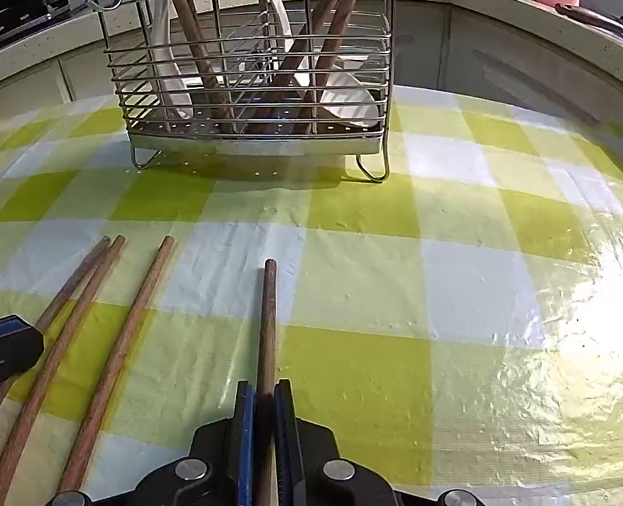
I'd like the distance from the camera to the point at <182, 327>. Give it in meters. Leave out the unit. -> 0.150
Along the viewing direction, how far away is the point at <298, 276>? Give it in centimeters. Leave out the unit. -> 16.9
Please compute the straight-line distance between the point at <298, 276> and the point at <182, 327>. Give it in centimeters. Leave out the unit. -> 5.4
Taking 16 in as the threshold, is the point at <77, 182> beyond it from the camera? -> No.
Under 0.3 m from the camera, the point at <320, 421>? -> Yes.
